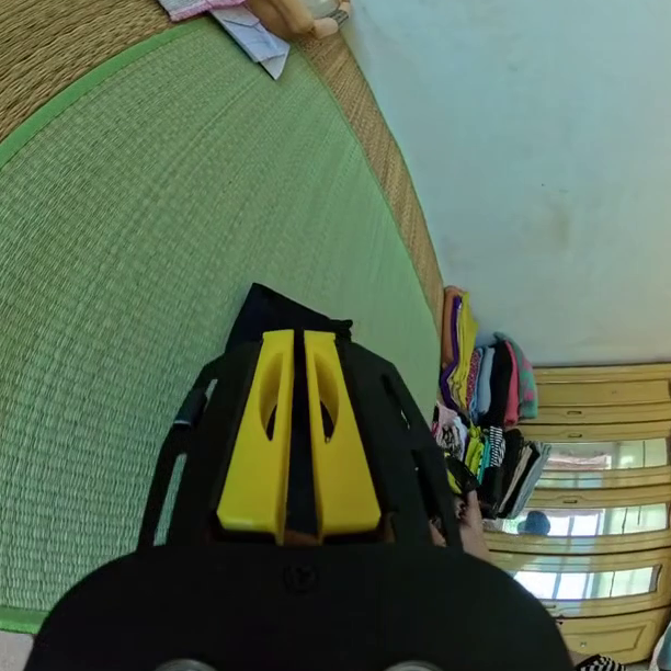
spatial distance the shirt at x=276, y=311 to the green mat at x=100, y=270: 0.24 metres
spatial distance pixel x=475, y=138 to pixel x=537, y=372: 2.27 metres
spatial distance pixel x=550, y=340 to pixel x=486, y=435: 1.28 metres
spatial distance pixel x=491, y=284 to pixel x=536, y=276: 0.29 metres
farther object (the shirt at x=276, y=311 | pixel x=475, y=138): pixel x=475, y=138
